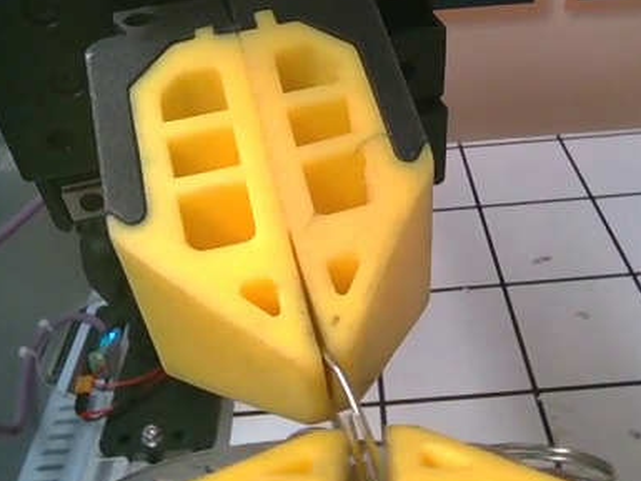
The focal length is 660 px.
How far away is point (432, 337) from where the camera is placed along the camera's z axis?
46.9cm

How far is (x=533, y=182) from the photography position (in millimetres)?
597

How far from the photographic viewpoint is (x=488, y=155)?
2.093 ft

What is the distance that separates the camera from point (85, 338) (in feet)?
1.67

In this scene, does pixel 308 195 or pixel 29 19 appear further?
pixel 29 19

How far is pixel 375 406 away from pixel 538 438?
0.338 ft

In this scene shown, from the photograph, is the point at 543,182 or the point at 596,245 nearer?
the point at 596,245

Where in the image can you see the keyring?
(350, 416)

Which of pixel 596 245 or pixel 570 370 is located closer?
pixel 570 370

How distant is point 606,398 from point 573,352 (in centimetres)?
4.1

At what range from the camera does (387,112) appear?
4.15 inches

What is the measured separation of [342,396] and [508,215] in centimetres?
50.1

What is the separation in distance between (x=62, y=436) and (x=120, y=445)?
4.6cm

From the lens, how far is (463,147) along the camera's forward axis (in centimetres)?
65.3

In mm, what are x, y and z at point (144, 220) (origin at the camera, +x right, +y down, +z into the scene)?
(-26, -3, 97)

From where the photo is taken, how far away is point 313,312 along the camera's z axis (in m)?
0.09

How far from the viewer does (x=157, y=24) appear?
0.12 metres

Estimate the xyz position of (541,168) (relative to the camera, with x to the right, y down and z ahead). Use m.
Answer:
(0.210, -0.068, 0.611)
